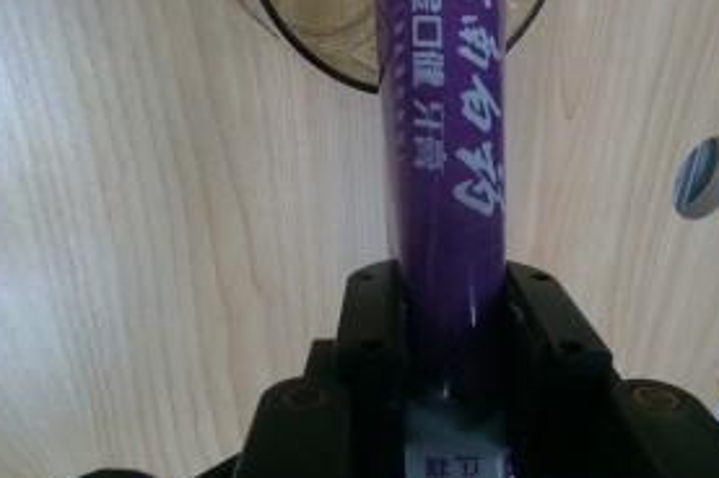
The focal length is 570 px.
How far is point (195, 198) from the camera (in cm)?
23.1
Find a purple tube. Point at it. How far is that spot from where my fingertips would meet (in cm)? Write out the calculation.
Where the fingertips would meet: at (435, 318), depth ≈ 11.2 cm
Purple tube: at (439, 9), depth ≈ 7.8 cm
Ahead = object depth - fingertip depth = 7.8 - 11.2 = -3.4 cm
Right of the fingertips ≈ -0.2 cm
Down from the fingertips ≈ -4.5 cm
Straight-line distance = √(ahead² + right² + down²) = √((-3.4)² + (-0.2)² + (-4.5)²) = 5.6 cm
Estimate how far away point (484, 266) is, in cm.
8.8
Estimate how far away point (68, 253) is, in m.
0.223
